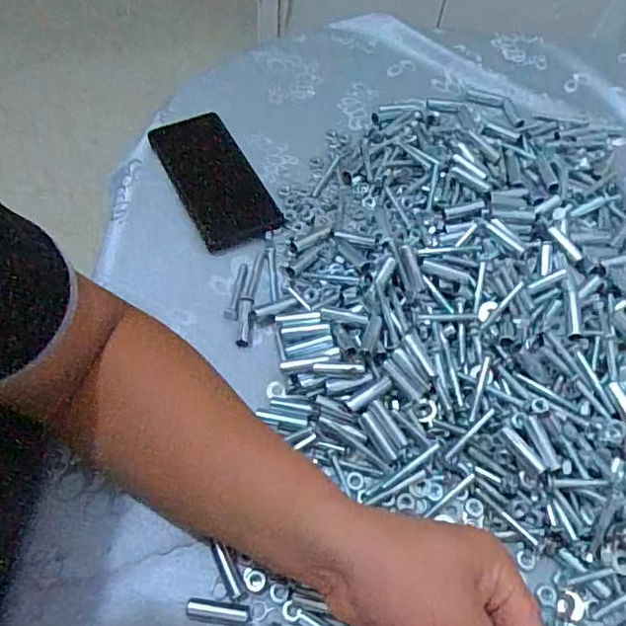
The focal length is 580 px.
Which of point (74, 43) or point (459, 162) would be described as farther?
point (74, 43)

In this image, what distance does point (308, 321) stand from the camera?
1.538 feet

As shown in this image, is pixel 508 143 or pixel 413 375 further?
pixel 508 143

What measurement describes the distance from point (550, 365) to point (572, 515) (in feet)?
0.361

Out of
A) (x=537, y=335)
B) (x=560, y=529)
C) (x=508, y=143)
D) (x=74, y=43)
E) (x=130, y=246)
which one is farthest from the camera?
(x=74, y=43)

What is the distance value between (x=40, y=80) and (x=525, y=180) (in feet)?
4.009

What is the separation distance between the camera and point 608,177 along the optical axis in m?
0.575

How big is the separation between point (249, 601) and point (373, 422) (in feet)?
0.478

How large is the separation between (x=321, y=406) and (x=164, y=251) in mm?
207

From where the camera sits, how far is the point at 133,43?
1.312 m

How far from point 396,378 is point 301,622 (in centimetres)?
17.7

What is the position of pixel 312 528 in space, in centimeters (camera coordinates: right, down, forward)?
(0.0, 11.7, 31.2)

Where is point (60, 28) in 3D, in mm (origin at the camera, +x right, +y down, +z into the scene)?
(-552, -623, 1261)

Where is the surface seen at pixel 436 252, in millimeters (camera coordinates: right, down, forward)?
(105, -52, 490)

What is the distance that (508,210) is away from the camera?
0.522 meters

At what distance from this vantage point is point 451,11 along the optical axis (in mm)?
1321

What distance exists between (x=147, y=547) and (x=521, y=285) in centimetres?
34.1

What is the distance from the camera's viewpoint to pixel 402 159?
56.0 centimetres

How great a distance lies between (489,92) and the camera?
0.649 metres

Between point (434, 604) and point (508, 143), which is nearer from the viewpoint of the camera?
point (434, 604)

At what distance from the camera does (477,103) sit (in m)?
0.641

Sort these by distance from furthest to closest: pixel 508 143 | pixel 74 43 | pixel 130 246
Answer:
pixel 74 43
pixel 508 143
pixel 130 246

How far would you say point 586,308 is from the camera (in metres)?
0.474
